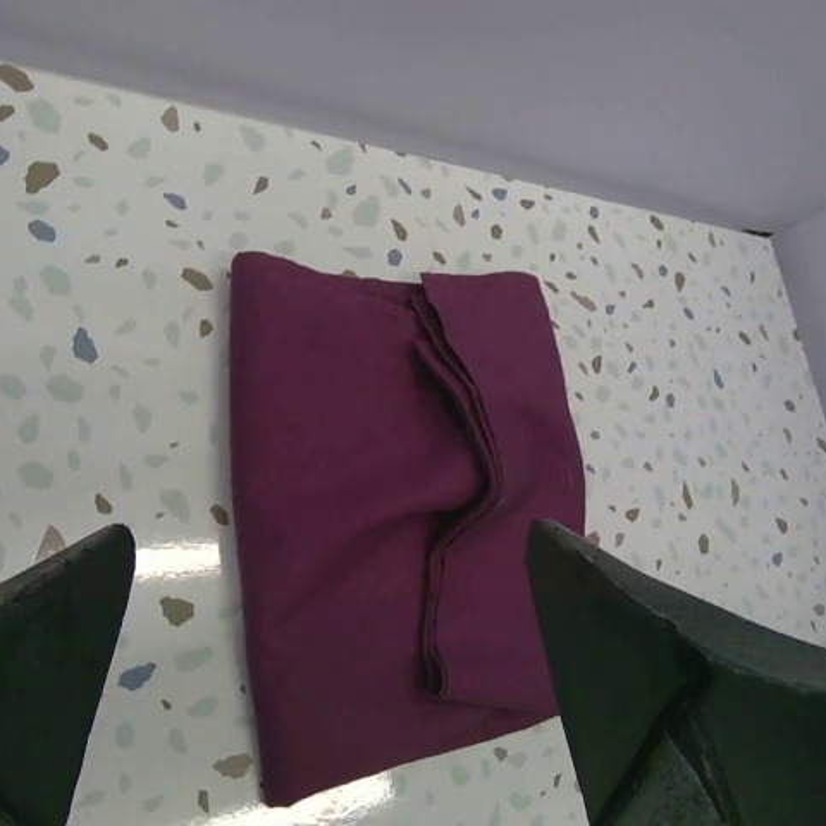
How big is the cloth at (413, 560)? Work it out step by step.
Real span ~ 31.6 cm
Edge pixels: (393, 283), (428, 754)
Span in pixels = sqrt((428 - 393)**2 + (754 - 283)**2) = 472 px
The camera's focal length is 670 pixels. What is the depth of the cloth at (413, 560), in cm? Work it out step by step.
Distance = focal length * real span / span in pixels = 670 * 31.6 / 472 = 44.9 cm
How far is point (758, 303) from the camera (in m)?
0.766
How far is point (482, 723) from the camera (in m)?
0.421
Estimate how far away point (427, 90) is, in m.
0.505
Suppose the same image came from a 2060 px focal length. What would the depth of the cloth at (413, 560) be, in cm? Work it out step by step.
Distance = focal length * real span / span in pixels = 2060 * 31.6 / 472 = 137.9 cm
